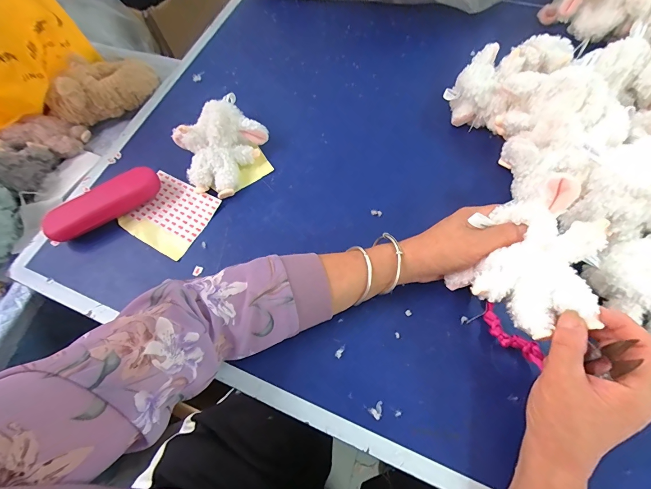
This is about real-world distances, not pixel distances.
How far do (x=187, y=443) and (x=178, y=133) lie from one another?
43.1 centimetres

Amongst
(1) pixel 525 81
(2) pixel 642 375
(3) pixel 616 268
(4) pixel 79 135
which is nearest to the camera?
(2) pixel 642 375

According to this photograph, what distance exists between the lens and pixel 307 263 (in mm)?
339

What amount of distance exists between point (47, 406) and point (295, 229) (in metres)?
0.292

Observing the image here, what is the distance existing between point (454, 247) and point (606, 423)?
6.77 inches

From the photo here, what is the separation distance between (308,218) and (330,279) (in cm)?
13.0

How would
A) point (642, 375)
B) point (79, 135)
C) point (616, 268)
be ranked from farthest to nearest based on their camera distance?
point (79, 135), point (616, 268), point (642, 375)

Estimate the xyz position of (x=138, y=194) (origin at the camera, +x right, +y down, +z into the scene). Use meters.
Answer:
(-0.250, -0.067, 0.427)

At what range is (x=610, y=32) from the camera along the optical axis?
18.50 inches

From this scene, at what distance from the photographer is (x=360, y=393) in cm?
33.5

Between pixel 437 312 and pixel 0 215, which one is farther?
pixel 0 215

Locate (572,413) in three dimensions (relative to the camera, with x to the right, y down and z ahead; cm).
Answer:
(18.6, 12.7, 24.0)

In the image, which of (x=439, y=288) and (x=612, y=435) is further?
(x=439, y=288)

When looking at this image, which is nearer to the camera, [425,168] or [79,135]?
[425,168]

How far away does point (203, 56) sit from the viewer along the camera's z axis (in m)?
0.578

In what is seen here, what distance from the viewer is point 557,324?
0.274 m

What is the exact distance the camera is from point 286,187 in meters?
0.449

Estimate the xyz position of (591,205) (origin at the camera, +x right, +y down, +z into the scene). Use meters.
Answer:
(0.275, -0.040, 0.330)

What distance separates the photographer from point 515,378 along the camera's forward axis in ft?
1.091

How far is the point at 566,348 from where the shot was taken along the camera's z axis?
255mm

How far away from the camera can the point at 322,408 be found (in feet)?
1.097

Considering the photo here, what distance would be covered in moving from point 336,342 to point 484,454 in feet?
0.577

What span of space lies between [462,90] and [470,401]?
39.4 cm
